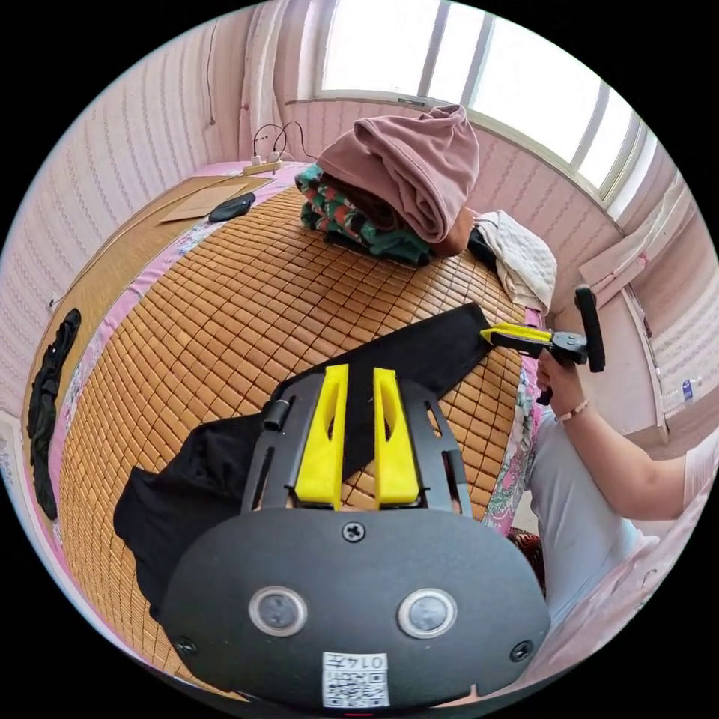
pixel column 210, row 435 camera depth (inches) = 9.3
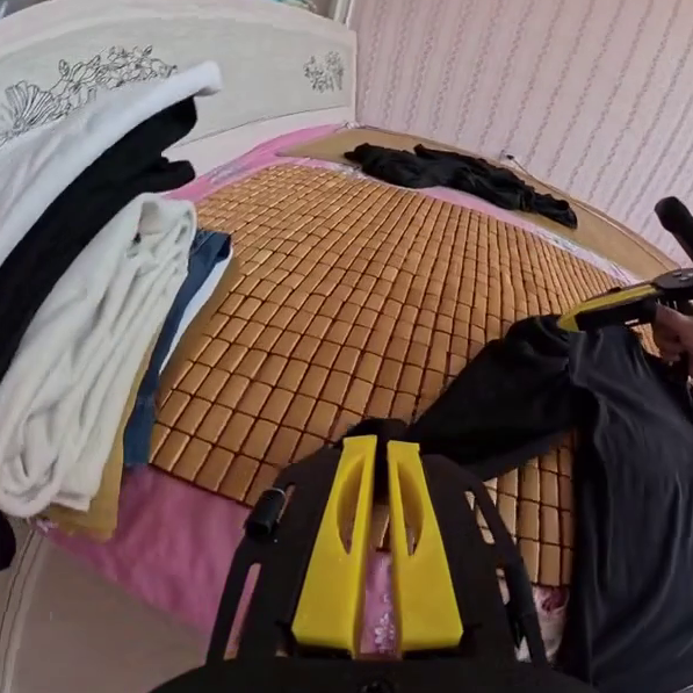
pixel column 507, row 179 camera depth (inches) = 43.3
